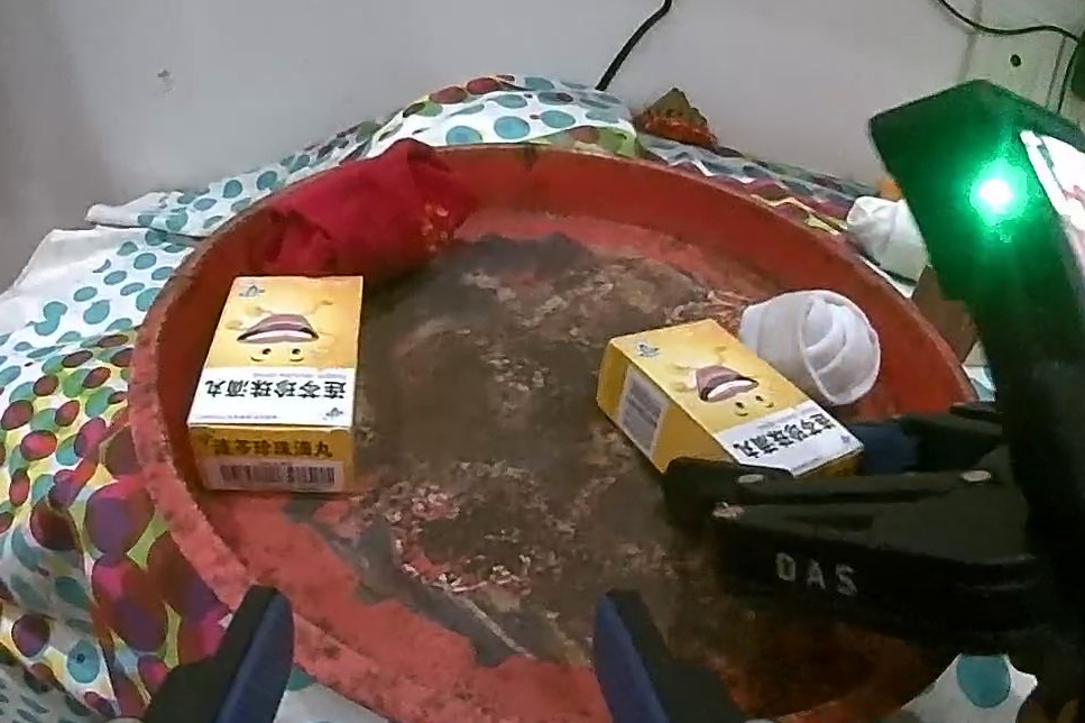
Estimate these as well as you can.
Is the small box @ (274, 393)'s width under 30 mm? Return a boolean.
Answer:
False
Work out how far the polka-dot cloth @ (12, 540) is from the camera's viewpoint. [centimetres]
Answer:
The polka-dot cloth @ (12, 540) sits about 26.9 cm away.
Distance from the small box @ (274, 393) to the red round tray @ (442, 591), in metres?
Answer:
approx 0.079 m
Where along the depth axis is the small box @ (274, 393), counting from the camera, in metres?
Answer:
About 0.210 m.
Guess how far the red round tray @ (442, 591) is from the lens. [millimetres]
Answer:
Depth: 197 mm.
